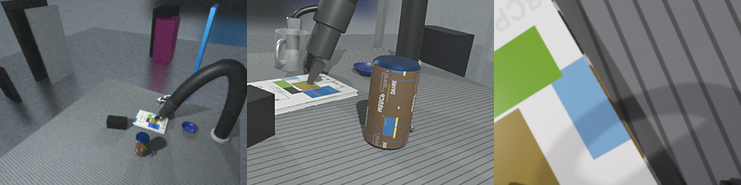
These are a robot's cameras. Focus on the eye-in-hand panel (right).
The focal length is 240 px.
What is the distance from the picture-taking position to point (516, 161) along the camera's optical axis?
0.096 meters

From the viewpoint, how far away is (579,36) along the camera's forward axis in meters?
0.111

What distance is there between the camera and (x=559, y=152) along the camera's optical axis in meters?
0.095

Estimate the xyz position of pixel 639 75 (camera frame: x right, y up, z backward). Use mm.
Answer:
(9, 7, -107)

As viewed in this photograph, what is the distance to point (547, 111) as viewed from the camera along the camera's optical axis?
98 mm

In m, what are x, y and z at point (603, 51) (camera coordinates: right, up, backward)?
(-0.006, 0.018, -0.109)

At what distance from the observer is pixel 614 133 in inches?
3.74

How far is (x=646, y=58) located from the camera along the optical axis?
0.108m

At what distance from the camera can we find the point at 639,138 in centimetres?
10.4

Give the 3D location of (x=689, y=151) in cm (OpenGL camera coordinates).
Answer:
(3.0, -2.5, -10.2)

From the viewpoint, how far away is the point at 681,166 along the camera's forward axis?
101 mm

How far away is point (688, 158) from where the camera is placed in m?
0.102
